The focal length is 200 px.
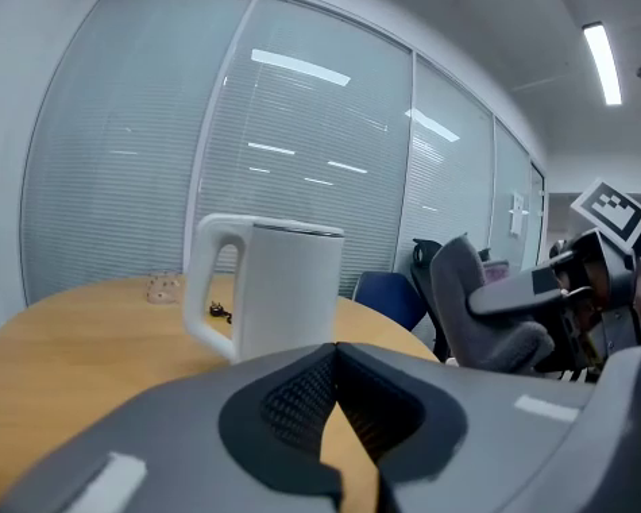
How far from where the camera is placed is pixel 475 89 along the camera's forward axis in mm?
1262

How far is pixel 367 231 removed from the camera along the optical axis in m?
1.10

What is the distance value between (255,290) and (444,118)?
5.690 ft

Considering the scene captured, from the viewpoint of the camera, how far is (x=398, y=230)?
1166 mm

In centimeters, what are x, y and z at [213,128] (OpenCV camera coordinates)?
(-48.8, -56.3, 77.1)

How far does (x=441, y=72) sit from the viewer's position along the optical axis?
1102mm

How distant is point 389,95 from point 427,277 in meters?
1.12

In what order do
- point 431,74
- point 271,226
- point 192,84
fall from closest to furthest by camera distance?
point 271,226 < point 192,84 < point 431,74

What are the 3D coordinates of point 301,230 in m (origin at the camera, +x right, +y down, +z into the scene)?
(-0.020, -0.028, 0.213)

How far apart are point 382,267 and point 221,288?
0.86 m

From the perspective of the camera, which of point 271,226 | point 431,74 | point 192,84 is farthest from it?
point 431,74

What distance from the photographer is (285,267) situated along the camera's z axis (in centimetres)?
21.4

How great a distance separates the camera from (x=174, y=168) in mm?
751

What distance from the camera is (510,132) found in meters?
1.54

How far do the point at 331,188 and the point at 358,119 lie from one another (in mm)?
433

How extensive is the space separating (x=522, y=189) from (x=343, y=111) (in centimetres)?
253.8

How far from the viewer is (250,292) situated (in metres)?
0.22

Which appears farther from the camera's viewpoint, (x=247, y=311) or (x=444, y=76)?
(x=444, y=76)

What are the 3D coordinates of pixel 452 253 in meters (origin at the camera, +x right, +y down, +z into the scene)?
(0.128, -0.002, 0.174)

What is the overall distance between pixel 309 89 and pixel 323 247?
1.06 metres

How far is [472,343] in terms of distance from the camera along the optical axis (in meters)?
0.14

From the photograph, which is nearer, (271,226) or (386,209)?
(271,226)
